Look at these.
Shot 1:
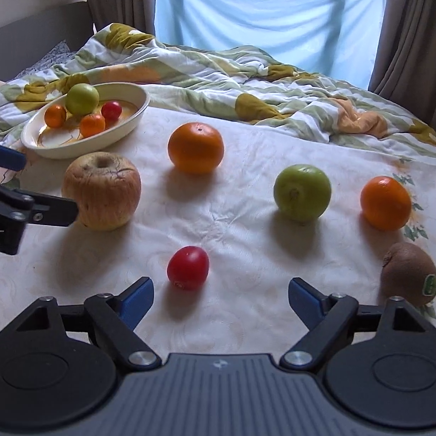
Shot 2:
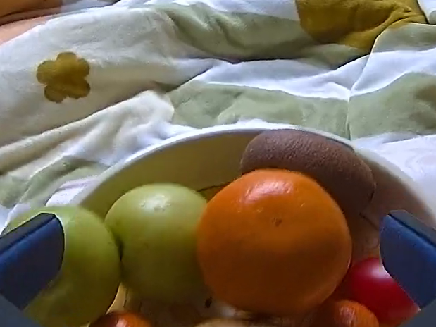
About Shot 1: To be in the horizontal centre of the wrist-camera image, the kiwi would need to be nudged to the left.
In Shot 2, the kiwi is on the right.
